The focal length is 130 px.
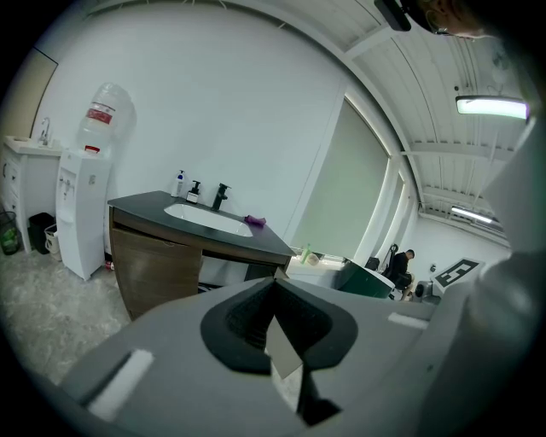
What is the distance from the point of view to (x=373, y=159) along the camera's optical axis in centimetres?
154.2

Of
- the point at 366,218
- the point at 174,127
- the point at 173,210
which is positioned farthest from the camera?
the point at 366,218

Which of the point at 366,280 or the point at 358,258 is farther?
the point at 358,258

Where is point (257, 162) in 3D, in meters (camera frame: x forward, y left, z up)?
(0.852, 0.109, 0.380)

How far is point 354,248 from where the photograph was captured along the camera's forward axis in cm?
183.2

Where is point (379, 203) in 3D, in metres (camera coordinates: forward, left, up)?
(1.801, -1.797, 0.226)

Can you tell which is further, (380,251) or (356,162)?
(380,251)

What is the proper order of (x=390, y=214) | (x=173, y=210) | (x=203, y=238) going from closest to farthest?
(x=203, y=238), (x=173, y=210), (x=390, y=214)

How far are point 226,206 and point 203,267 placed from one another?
1.706 ft

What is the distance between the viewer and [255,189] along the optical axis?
2.938 ft

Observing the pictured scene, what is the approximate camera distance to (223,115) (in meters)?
0.687

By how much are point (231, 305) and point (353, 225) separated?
1.999m

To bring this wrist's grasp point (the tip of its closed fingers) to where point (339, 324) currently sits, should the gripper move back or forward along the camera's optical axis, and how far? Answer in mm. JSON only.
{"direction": "back", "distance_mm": 68}

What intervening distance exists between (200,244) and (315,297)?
0.459 meters

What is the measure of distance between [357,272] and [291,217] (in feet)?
3.063

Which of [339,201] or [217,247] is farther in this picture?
[339,201]

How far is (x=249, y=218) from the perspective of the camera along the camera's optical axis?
33.14 inches

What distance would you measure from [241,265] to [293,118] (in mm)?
1255

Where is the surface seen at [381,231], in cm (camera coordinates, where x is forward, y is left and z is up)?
(209.2, -216.2, -29.5)

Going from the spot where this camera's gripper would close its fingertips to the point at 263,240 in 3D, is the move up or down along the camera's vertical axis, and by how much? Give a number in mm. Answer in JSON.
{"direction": "down", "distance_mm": 60}

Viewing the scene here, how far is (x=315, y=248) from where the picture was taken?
1482 mm

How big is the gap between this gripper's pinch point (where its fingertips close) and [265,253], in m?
0.425

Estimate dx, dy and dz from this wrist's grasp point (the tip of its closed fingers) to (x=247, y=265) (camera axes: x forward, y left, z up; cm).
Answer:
(92.6, 21.9, -36.2)

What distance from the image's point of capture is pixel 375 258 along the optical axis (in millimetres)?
2105

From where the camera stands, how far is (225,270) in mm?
969

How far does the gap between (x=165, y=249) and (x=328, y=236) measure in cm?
156.5

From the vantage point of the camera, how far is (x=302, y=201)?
1060mm
